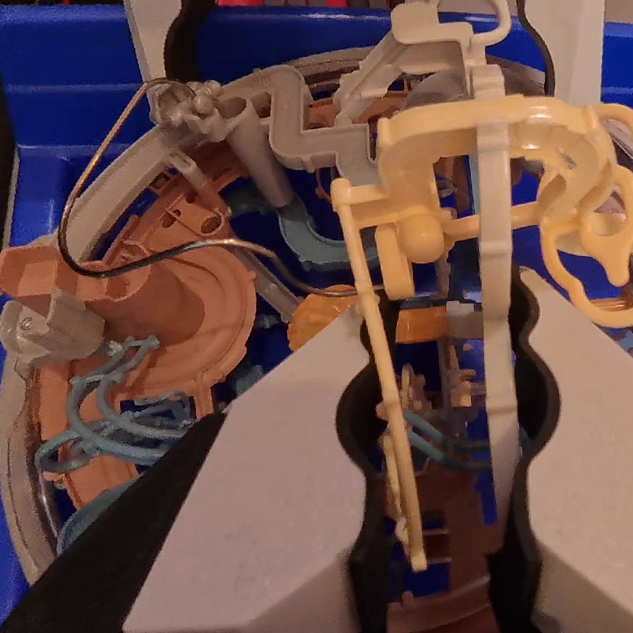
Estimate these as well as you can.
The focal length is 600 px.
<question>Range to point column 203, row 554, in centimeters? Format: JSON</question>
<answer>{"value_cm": 7.3}</answer>
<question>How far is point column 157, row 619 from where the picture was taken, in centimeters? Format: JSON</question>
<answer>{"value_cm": 6.7}</answer>
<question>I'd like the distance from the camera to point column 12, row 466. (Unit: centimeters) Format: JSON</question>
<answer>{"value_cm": 17.9}</answer>
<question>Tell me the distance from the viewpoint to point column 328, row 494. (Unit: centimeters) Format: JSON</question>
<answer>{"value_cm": 7.8}</answer>
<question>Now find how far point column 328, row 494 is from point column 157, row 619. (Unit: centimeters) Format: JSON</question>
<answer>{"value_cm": 2.3}</answer>
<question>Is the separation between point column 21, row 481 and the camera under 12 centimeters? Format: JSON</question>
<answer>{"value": false}</answer>
